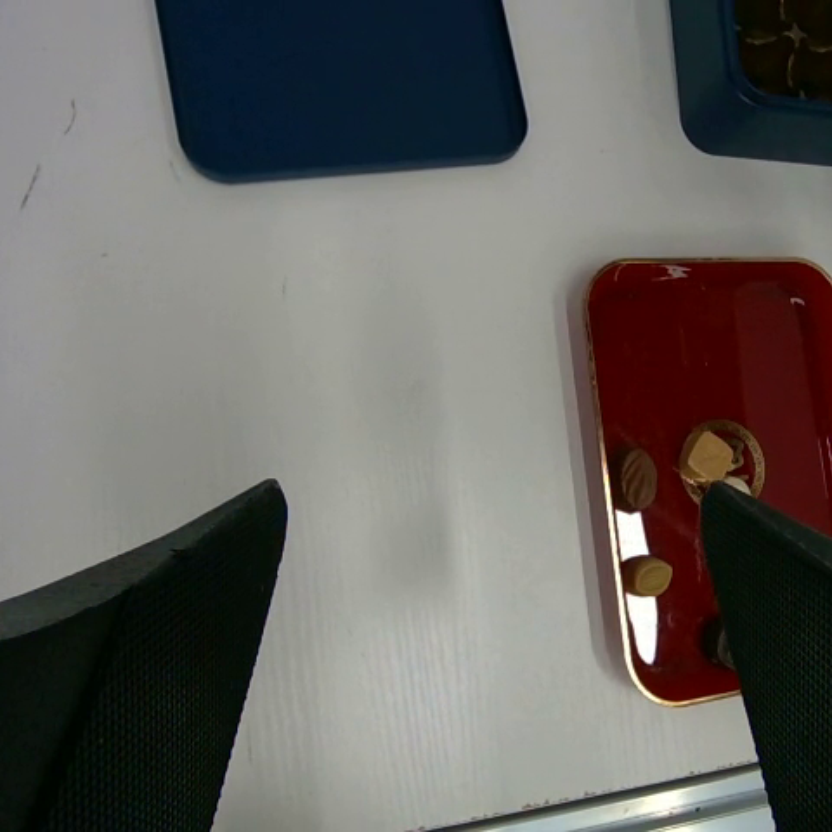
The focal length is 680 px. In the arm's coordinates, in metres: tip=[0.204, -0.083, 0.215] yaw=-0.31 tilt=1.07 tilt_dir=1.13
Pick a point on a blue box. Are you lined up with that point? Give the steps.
Blue box: pixel (732, 120)
Spot straight below the gripper: (402, 526)
Offset right in the image ≈ 0.179 m
Offset up in the image ≈ 0.230 m
Image right, in the arm's axes = (cos(yaw), sin(yaw)) = (cos(-0.31), sin(-0.31)) = (0.952, -0.305)
Image up, in the arm's axes = (-sin(yaw), cos(yaw)) = (0.305, 0.952)
Move = offset right × image right + offset up × image up = 0.179 × (0.952, -0.305) + 0.230 × (0.305, 0.952) = (0.241, 0.164) m
Goal = tip + move = (0.204, -0.083) + (0.241, 0.164) = (0.445, 0.081) m
Distance to move = √(0.241² + 0.164²) = 0.292 m
Lined up (within 0.02 m)? 0.292 ≥ 0.02, so no
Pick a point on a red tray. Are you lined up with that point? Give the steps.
Red tray: pixel (735, 345)
Spot straight below the gripper: (402, 526)
Offset right in the image ≈ 0.195 m
Offset up in the image ≈ 0.107 m
Image right, in the arm's axes = (cos(yaw), sin(yaw)) = (cos(-0.31), sin(-0.31)) = (0.952, -0.305)
Image up, in the arm's axes = (-sin(yaw), cos(yaw)) = (0.305, 0.952)
Move = offset right × image right + offset up × image up = 0.195 × (0.952, -0.305) + 0.107 × (0.305, 0.952) = (0.218, 0.042) m
Goal = tip + move = (0.204, -0.083) + (0.218, 0.042) = (0.422, -0.041) m
Distance to move = √(0.218² + 0.042²) = 0.222 m
Lined up (within 0.02 m)? 0.222 ≥ 0.02, so no
